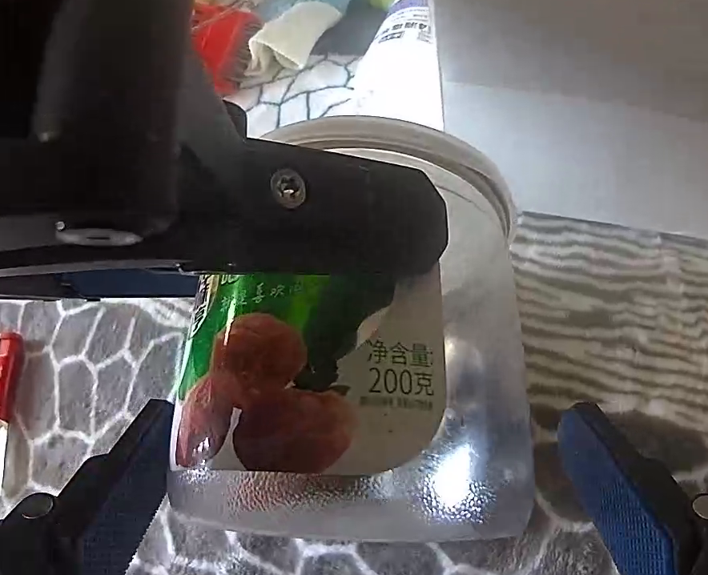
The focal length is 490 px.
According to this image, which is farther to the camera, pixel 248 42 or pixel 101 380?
pixel 248 42

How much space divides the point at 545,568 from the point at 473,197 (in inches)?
4.23

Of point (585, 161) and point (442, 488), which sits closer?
point (442, 488)

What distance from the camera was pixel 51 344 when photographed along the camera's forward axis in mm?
203

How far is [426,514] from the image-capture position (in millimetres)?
82

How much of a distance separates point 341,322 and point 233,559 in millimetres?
106

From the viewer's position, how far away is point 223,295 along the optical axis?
9.1 cm

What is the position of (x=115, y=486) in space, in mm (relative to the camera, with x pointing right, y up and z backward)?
(-44, -37, -78)

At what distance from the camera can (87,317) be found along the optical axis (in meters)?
0.206

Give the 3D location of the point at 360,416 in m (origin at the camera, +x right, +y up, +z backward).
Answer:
(0.001, -0.021, -0.080)

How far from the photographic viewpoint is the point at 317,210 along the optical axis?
66mm

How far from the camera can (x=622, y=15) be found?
9.6 centimetres

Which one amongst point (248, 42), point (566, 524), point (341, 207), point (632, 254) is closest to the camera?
point (341, 207)

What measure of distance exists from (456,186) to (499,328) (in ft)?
0.111

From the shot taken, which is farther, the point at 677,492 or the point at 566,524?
the point at 566,524

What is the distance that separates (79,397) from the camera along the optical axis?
0.185 meters

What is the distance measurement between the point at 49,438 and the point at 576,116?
23.4cm

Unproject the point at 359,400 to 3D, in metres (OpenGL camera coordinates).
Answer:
(0.001, -0.019, -0.081)

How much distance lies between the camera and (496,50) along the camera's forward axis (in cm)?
11.9

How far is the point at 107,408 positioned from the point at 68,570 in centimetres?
13.0

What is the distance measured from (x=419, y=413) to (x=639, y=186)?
118 millimetres

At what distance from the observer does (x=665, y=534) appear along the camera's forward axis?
62 mm

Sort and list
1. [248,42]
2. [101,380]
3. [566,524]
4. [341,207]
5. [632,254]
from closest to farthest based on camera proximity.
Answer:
[341,207]
[566,524]
[632,254]
[101,380]
[248,42]
